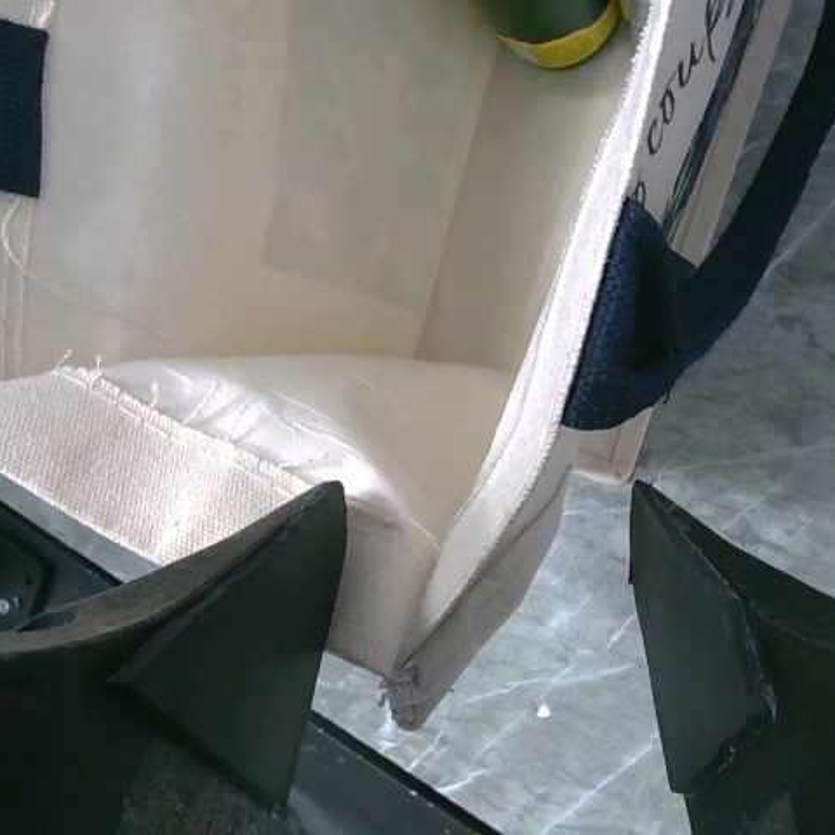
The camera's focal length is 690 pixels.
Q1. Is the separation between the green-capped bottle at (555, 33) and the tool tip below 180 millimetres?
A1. No

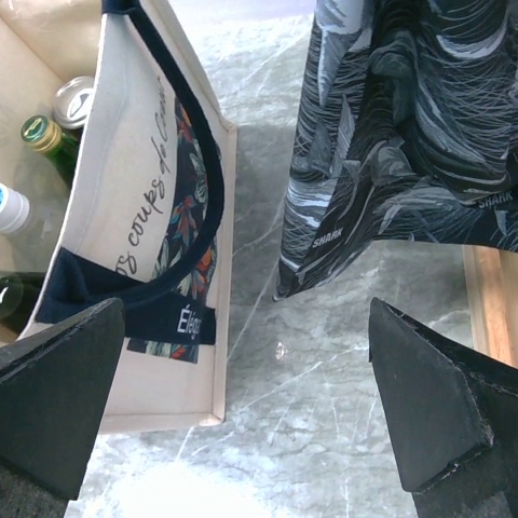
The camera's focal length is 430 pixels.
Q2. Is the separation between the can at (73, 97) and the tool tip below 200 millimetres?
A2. No

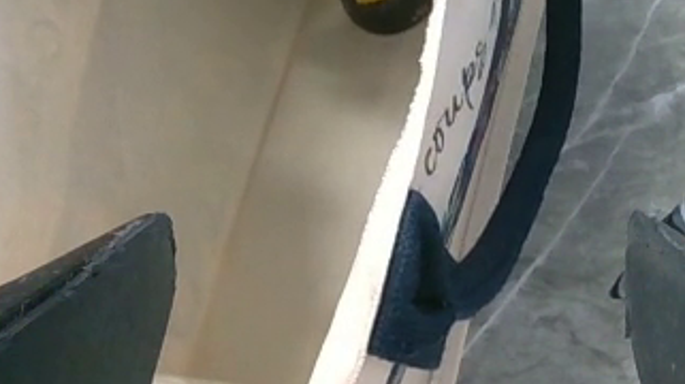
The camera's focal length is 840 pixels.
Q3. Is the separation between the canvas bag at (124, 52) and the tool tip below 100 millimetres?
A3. No

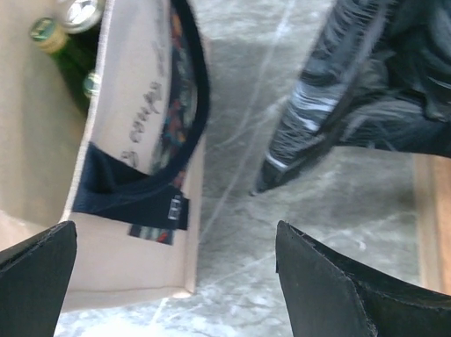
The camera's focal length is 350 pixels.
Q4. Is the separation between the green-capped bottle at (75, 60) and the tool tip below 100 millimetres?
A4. No

